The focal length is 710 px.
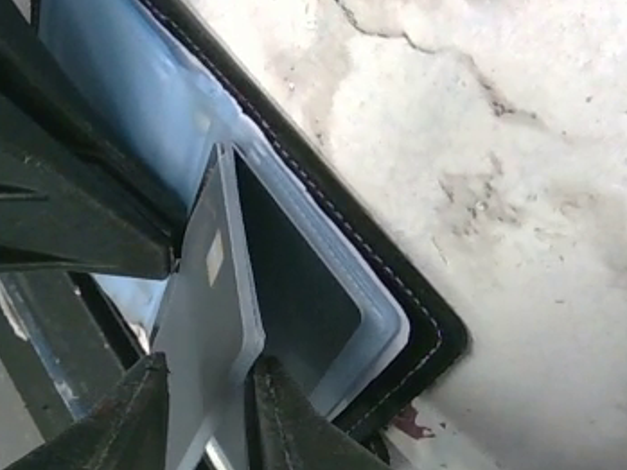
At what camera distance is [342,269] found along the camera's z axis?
0.147 m

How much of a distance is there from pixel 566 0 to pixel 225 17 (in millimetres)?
77

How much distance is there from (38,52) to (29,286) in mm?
160

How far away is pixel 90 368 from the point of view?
28.2cm

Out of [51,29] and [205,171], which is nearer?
[205,171]

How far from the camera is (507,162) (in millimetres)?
119

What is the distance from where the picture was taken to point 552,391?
0.126 m

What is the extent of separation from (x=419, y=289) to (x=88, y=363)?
0.188 metres

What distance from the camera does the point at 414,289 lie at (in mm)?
137

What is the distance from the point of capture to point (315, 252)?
0.151 m

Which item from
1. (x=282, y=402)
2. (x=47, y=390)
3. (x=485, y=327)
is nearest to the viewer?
(x=282, y=402)

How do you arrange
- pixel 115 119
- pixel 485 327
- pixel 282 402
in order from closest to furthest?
pixel 282 402
pixel 485 327
pixel 115 119

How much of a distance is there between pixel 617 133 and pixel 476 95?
0.076 ft

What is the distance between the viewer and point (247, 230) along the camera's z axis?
0.544 ft

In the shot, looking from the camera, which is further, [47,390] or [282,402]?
[47,390]

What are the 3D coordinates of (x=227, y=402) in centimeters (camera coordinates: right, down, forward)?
(-1.9, 3.6, 15.0)

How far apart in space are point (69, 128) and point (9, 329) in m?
0.197

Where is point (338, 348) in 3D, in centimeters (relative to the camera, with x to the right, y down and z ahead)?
(0.5, 2.5, 15.3)

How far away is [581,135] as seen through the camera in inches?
4.31

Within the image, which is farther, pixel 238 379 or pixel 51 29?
pixel 51 29

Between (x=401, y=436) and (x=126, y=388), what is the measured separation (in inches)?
2.63

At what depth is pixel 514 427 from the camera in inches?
5.26

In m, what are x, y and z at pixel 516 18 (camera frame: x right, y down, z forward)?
(0.030, -0.032, 0.111)
